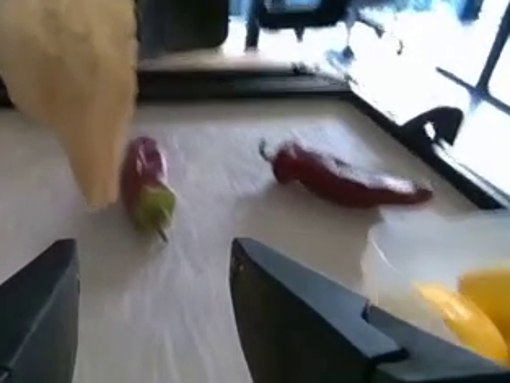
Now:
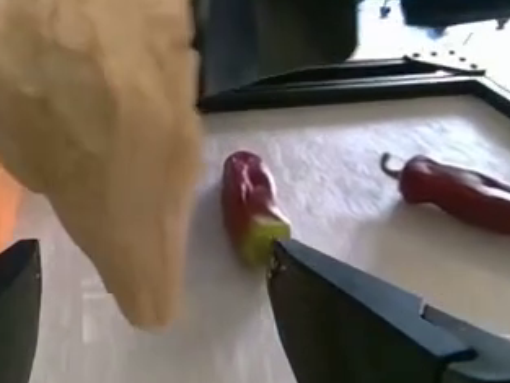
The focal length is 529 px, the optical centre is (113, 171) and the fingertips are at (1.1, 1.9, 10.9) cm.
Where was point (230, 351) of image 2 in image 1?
[118, 294]
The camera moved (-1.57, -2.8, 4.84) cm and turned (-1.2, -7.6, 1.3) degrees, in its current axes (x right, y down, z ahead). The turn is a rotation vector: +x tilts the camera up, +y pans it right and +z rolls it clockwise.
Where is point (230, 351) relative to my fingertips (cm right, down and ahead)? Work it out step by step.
In image 1: (118, 294)
Lens distortion: small
With the camera's turn undone = (118, 294) rotated by (1.2, 7.6, -1.3) degrees = (191, 283)
Parallax in y = 283 - 351 = -68 px
Pixels from centre = 283 - 171 = 112 px
Depth = (focal length * move down - pixels from centre * move ahead) / parallax = (529 * (-2.8) - 112 * 4.84) / (-68) = (-1481.2 - 542.08) / (-68) = -2023.28 / (-68) = 29.8 cm
Right of the camera = (x - centre x) * depth / focal length = (230 - 113) * 29.8 / 529 = 6.6 cm
Down from the camera = (y - centre y) * depth / focal length = (351 - 171) * 29.8 / 529 = 10.1 cm
Offset = (right, down, depth) - fingertips = (6.6, 10.1, 29.8) - (1.1, 1.9, 10.9) = (5.5, 8.2, 18.9) cm
Between the fingers? no
